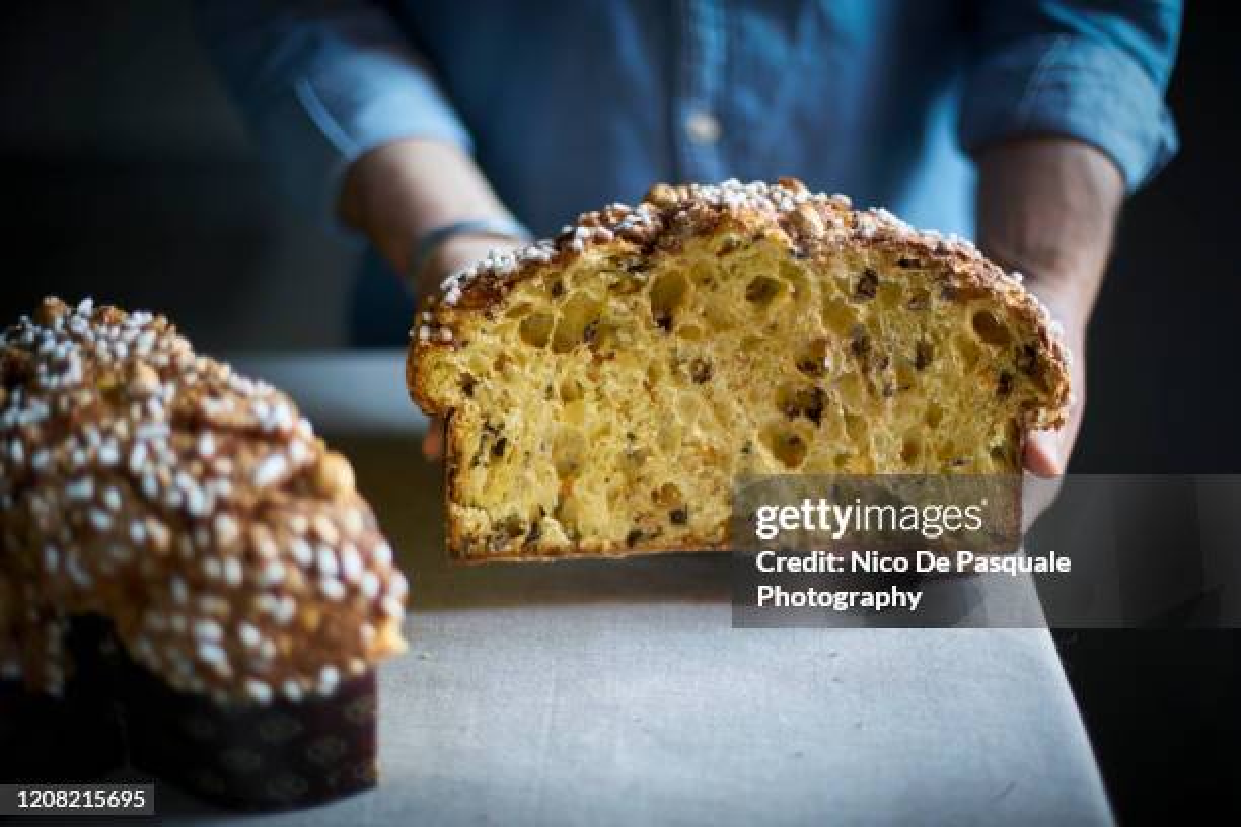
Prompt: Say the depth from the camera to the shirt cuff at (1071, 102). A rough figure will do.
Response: 118 cm

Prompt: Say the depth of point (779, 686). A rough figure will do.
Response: 92 cm

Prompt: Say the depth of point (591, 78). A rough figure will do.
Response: 124 cm

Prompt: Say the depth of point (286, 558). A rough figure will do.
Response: 81 cm

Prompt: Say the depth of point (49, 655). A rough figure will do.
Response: 84 cm

